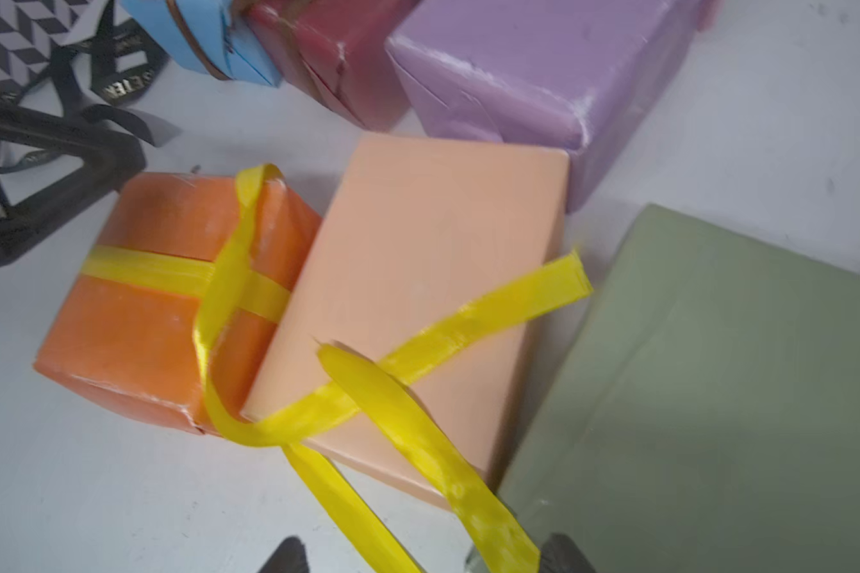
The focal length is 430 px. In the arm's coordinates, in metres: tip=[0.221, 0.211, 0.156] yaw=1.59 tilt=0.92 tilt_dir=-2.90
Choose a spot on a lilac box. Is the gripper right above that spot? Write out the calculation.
Lilac box: pixel (537, 53)
Where the gripper would land: (465, 540)
Error right in the image ≈ 0.052 m
Error up in the image ≈ 0.205 m
Image right, in the arm's axes = (cos(yaw), sin(yaw)) = (cos(1.59), sin(1.59)) = (-0.019, 1.000)
Image up, in the arm's axes = (-sin(yaw), cos(yaw)) = (-1.000, -0.019)
Move = error right × image right + error up × image up = 0.052 × (-0.019, 1.000) + 0.205 × (-1.000, -0.019) = (-0.206, 0.048) m
Goal = tip + move = (0.221, 0.211) + (-0.206, 0.048) = (0.015, 0.259) m
Distance to move = √((-0.206)² + 0.048²) = 0.212 m
Lined up (within 0.02 m)? 0.212 ≥ 0.02, so no
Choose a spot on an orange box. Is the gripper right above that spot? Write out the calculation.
Orange box: pixel (119, 349)
Where the gripper would land: (465, 540)
Error right in the image ≈ -0.178 m
Error up in the image ≈ 0.082 m
Image right, in the arm's axes = (cos(yaw), sin(yaw)) = (cos(1.59), sin(1.59)) = (-0.019, 1.000)
Image up, in the arm's axes = (-sin(yaw), cos(yaw)) = (-1.000, -0.019)
Move = error right × image right + error up × image up = -0.178 × (-0.019, 1.000) + 0.082 × (-1.000, -0.019) = (-0.079, -0.180) m
Goal = tip + move = (0.221, 0.211) + (-0.079, -0.180) = (0.142, 0.031) m
Distance to move = √((-0.079)² + (-0.180)²) = 0.197 m
Lined up (within 0.02 m)? 0.197 ≥ 0.02, so no
